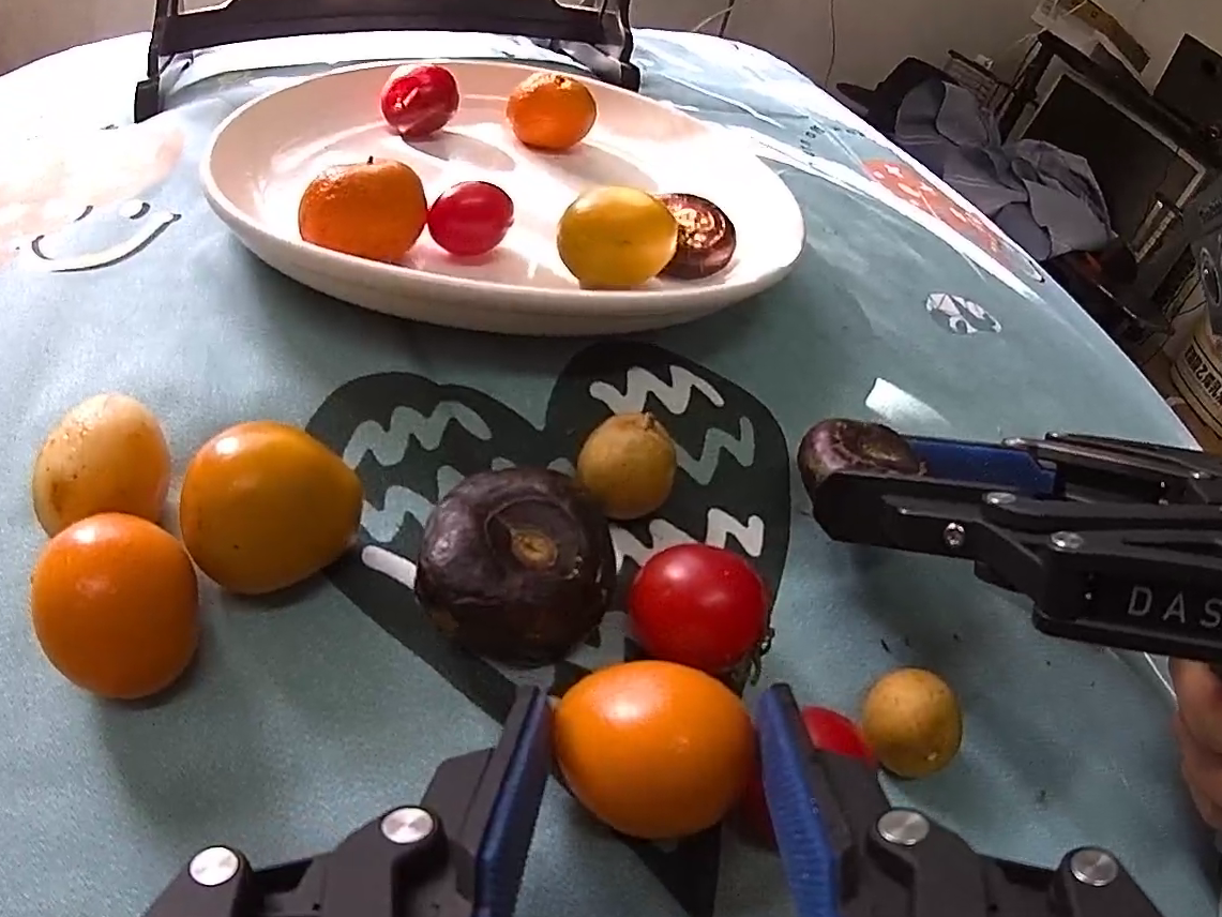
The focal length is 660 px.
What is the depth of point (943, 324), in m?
0.300
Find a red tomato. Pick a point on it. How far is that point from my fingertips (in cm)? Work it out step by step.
Where the fingertips would meet: pixel (647, 706), depth: about 13.1 cm
Red tomato: pixel (698, 602), depth: about 13.9 cm
Forward = object depth - fingertip depth = 13.9 - 13.1 = 0.8 cm
Right of the fingertips: about 1.1 cm
Down from the fingertips: about -2.0 cm
Total distance = sqrt(forward^2 + right^2 + down^2) = sqrt(0.8^2 + 1.1^2 + (-2.0)^2) = 2.4 cm
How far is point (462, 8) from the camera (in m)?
0.358
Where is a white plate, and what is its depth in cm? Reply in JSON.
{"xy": [275, 143], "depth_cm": 21.8}
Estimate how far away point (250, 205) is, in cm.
18.9
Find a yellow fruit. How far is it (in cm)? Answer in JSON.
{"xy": [270, 506], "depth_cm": 11.7}
